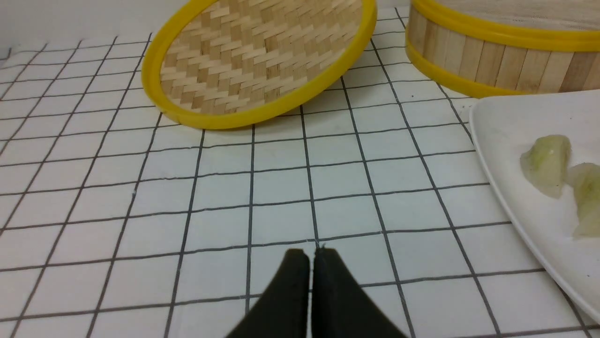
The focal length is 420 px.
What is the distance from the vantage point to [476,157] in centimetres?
34.0

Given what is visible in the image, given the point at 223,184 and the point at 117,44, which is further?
the point at 117,44

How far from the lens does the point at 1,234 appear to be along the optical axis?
301 mm

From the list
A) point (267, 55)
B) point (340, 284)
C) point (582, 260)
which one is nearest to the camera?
point (340, 284)

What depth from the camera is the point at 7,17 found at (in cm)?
50.2

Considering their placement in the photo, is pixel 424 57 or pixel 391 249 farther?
pixel 424 57

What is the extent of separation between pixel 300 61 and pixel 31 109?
0.267 metres

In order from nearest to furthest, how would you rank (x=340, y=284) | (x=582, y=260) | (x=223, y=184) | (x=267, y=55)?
(x=340, y=284), (x=582, y=260), (x=223, y=184), (x=267, y=55)

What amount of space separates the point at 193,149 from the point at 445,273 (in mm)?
222

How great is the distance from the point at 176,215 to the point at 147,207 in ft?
0.083

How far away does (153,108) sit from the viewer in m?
0.410

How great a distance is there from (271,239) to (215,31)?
269 mm

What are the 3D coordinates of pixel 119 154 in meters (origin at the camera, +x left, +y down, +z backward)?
(0.155, -0.017, -0.361)

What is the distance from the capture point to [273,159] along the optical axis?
1.143 ft

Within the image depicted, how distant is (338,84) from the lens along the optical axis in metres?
0.429

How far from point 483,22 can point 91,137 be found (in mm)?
355

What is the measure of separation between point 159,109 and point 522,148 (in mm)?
308

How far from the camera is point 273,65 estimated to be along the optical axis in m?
0.410

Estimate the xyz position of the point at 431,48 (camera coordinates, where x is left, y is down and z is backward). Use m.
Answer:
(-0.126, -0.122, -0.412)

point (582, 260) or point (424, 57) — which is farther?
point (424, 57)

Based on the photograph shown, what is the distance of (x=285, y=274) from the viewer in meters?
0.098

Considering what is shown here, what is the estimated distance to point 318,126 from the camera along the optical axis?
37.9 cm

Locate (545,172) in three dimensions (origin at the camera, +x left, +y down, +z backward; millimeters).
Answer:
(-171, -1, -299)
